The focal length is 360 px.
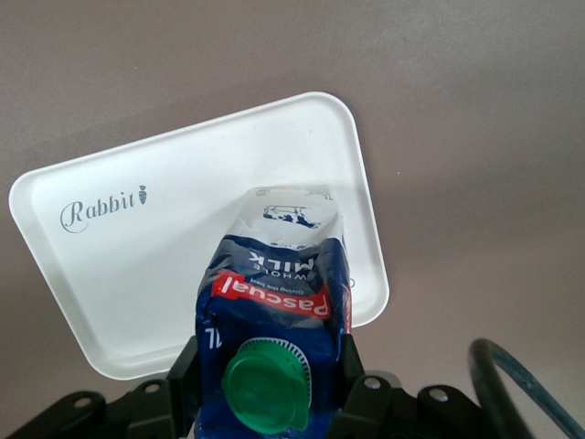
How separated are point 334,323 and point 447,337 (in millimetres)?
273

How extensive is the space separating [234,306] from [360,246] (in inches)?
8.03

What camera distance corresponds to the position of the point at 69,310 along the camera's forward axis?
0.343 metres

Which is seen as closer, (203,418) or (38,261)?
(203,418)

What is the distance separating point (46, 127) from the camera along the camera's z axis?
0.990 ft

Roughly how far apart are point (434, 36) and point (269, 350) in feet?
0.912

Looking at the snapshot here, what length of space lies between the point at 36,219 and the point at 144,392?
28.7 cm

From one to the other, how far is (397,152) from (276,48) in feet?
0.438

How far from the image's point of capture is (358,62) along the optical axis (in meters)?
0.289

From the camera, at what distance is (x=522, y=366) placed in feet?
1.184

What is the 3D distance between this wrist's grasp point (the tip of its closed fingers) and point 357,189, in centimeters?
18.5

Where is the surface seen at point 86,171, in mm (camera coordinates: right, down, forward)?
(-183, -44, 309)

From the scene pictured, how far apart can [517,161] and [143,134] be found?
1.083 ft

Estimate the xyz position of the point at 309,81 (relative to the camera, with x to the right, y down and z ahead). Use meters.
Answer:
(0.012, -0.115, 0.293)

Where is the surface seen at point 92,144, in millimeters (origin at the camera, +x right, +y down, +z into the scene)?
(-176, -67, 306)

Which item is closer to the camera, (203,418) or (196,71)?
(203,418)

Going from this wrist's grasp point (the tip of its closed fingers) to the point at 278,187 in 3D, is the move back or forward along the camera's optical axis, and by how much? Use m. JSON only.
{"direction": "forward", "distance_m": 0.146}

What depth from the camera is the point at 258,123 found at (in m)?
0.297

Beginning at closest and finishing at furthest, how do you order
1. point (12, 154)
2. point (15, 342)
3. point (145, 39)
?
1. point (145, 39)
2. point (12, 154)
3. point (15, 342)

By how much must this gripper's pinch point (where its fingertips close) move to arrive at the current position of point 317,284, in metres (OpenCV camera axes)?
(0.022, -0.030, 0.004)

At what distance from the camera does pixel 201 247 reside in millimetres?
328

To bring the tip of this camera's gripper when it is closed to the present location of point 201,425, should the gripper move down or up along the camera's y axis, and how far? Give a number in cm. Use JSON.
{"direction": "down", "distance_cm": 2.2}

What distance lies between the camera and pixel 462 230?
1.085 feet

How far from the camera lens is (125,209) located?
12.52 inches

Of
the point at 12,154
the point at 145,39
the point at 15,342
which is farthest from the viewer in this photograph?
the point at 15,342

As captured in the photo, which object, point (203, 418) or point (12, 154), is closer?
point (203, 418)

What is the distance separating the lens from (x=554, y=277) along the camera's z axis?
0.345 m
